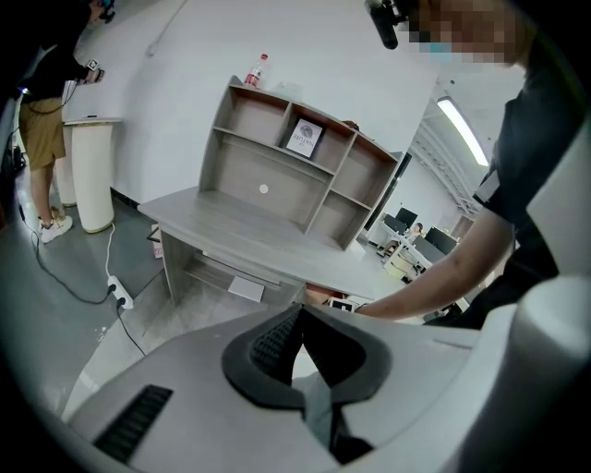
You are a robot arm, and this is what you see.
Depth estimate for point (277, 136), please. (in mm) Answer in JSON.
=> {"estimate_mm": 526}
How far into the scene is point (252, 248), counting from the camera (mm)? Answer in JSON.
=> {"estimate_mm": 472}
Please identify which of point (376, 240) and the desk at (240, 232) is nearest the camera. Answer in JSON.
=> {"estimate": "desk at (240, 232)"}
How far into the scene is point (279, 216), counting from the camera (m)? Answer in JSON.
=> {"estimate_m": 0.799}
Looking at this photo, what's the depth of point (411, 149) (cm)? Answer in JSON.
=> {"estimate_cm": 242.3}
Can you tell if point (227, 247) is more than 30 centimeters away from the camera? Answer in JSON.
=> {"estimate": true}
